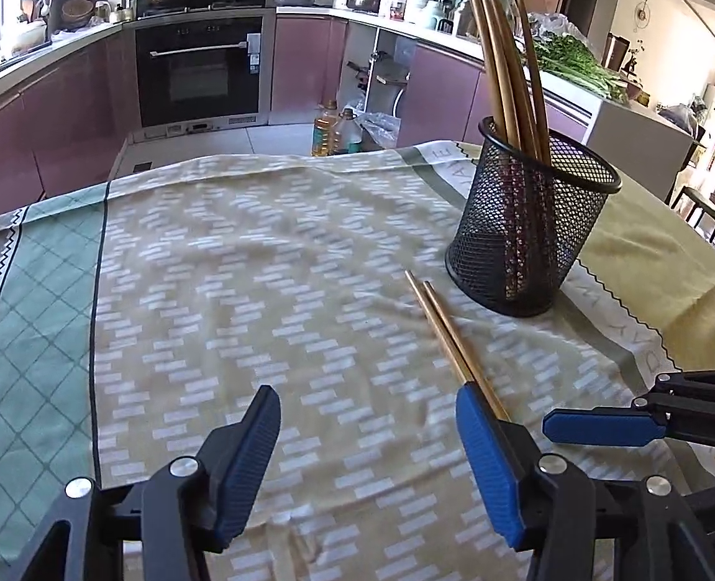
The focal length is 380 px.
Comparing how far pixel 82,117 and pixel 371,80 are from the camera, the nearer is pixel 82,117.
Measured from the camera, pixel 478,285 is 8.9 inches away.
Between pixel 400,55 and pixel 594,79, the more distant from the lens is pixel 400,55.
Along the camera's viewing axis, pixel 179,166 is 11.3 inches out.
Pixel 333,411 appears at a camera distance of 6.5 inches.
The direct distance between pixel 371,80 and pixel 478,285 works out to 68.5 inches.
